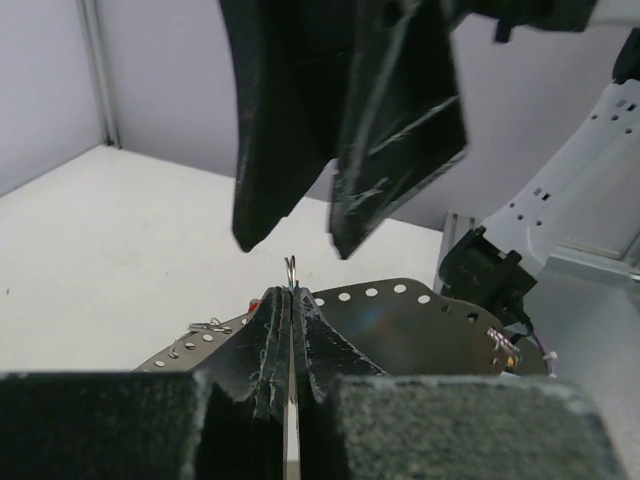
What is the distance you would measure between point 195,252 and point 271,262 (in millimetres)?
105

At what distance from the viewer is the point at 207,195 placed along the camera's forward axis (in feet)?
2.333

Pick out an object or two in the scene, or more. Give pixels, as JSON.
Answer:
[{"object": "keyring", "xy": [291, 272]}]

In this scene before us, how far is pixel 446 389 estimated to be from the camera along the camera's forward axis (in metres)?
0.034

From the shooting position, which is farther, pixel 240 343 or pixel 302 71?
pixel 302 71

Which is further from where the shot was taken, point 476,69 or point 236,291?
point 476,69

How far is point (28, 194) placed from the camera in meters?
0.656

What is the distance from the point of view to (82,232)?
59.6cm

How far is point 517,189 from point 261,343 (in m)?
0.738

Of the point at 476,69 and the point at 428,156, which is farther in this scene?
the point at 476,69

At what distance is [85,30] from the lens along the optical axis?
78.7cm

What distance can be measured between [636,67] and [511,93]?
263 millimetres

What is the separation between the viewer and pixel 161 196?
692 mm

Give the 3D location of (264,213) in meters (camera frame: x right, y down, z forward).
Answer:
(-0.022, -0.010, 0.170)

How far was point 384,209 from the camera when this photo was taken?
0.158m

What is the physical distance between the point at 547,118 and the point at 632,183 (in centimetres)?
15.0

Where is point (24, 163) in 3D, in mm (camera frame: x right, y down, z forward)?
(-528, -137, 742)

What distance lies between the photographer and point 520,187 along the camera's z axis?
0.736 m
